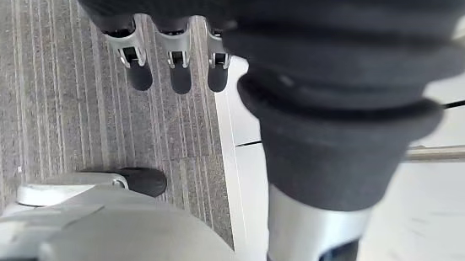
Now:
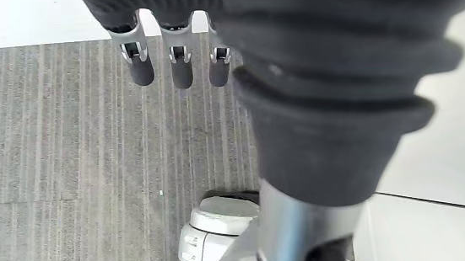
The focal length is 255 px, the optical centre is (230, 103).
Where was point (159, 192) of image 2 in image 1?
[18, 169]
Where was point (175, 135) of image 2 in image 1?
[37, 102]
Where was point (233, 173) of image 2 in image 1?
[112, 142]
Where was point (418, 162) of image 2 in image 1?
hidden
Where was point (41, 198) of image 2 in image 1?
out of view
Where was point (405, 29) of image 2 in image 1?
on the gripper
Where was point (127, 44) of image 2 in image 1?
on the gripper
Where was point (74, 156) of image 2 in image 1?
out of view
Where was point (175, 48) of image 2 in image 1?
on the gripper
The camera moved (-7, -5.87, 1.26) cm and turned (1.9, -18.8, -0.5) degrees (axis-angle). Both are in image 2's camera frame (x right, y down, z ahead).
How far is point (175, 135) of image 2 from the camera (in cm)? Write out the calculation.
In image 1: (37, 102)
Lens distortion: small
Without the rotation = (37, 102) rotated by (-1.9, 18.8, 0.5) degrees = (146, 109)
Shift in x = 146 - 175 = -29 px
Pixels from centre = 146 - 230 = -84 px
Depth = (focal length · move right - pixels from centre · move ahead) / shift = (255 · (-7) - (-84) · 1.26) / (-29) = (-1785 - (-105.84)) / (-29) = -1679.16 / (-29) = 57.9 cm
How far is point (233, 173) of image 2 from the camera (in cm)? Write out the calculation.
In image 1: (112, 142)
Lens distortion: small
Without the rotation = (112, 142) rotated by (-1.9, 18.8, 0.5) degrees = (202, 146)
Shift in x = 202 - 233 = -31 px
Pixels from centre = 202 - 230 = -28 px
Depth = (focal length · move right - pixels from centre · move ahead) / shift = (255 · (-7) - (-28) · 1.26) / (-31) = (-1785 - (-35.28)) / (-31) = -1749.72 / (-31) = 56.4 cm
